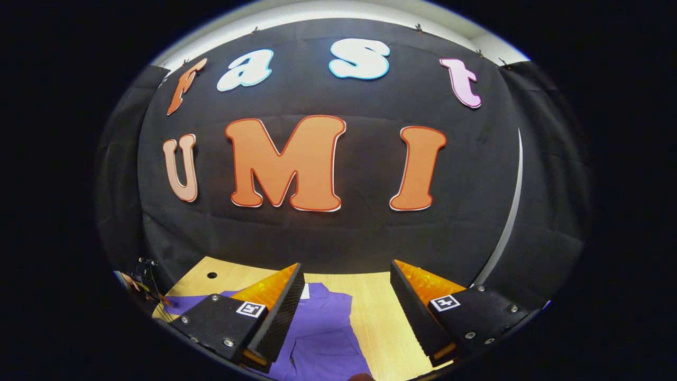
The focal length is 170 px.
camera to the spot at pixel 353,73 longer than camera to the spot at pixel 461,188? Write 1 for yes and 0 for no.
0
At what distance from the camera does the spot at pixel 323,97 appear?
376 millimeters
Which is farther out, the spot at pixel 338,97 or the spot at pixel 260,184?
The spot at pixel 260,184
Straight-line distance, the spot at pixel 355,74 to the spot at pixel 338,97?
103 millimeters
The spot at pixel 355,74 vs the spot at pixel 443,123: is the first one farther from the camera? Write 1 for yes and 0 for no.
0
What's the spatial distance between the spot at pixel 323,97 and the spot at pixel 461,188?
569 millimeters
